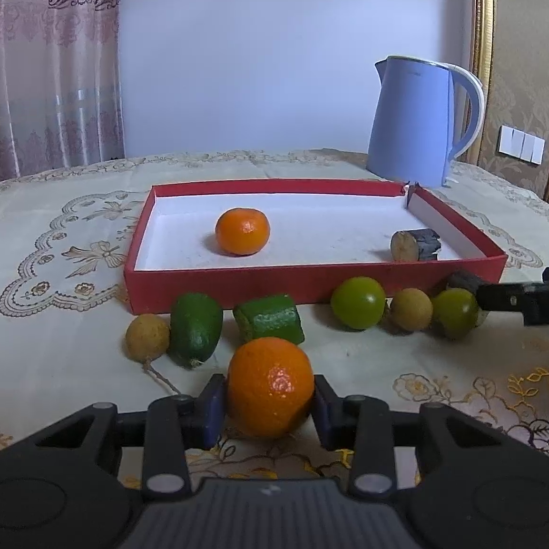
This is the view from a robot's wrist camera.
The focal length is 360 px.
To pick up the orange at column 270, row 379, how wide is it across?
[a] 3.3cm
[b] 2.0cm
[a]
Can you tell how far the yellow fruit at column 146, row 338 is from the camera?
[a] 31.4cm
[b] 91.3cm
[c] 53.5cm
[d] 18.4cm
[d]
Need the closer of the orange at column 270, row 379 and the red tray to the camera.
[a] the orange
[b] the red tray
[a]
